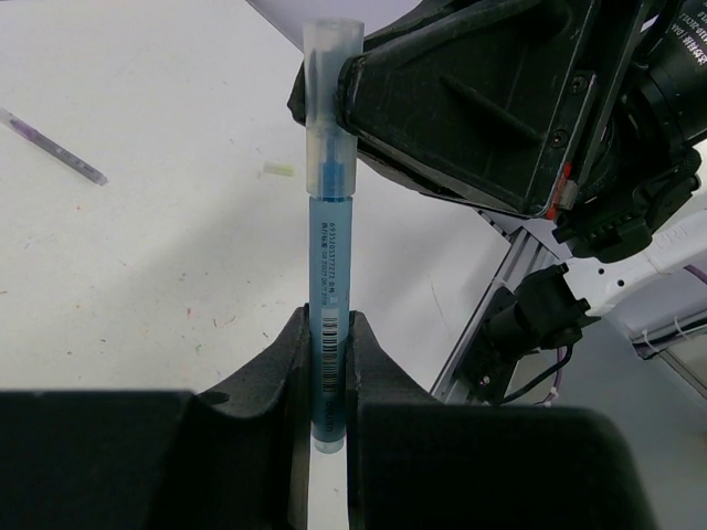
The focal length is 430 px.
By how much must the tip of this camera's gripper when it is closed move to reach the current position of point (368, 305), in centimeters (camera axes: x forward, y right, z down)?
(38.4, 2.6, 2.8)

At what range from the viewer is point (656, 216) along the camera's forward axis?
0.256 metres

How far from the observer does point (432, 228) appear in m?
0.680

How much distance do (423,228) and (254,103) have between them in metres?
0.315

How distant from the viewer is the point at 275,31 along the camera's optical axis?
773mm

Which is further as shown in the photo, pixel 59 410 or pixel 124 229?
pixel 124 229

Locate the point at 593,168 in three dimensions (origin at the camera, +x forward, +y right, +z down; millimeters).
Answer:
(203, 114, -47)

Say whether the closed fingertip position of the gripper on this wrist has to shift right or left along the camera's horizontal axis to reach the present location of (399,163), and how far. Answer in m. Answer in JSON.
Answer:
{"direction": "right", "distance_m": 0.020}

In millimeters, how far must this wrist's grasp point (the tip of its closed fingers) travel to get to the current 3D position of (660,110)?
179

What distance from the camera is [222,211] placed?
505mm

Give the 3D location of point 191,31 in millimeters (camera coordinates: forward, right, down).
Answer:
(658, -246, -363)

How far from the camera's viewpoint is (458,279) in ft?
2.108

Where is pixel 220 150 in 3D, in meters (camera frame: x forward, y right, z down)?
(0.554, -0.169, -0.151)

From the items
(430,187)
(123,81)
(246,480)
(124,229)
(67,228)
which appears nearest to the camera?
(246,480)

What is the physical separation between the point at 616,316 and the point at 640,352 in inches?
2.84

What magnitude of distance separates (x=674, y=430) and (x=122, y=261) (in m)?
0.845

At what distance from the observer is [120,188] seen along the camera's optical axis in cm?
45.8

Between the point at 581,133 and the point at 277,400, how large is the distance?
0.135 metres

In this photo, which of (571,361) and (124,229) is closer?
(124,229)

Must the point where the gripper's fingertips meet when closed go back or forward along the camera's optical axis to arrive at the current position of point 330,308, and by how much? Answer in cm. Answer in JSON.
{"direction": "back", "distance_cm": 3.6}

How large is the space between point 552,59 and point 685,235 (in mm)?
365

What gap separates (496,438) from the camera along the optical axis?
33 mm

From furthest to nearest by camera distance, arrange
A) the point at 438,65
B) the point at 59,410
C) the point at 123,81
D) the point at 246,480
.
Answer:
1. the point at 123,81
2. the point at 438,65
3. the point at 246,480
4. the point at 59,410

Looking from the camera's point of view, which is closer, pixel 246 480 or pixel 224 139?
pixel 246 480

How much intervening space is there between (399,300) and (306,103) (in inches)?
18.75

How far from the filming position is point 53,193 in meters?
0.419

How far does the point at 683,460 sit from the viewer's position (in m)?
0.666
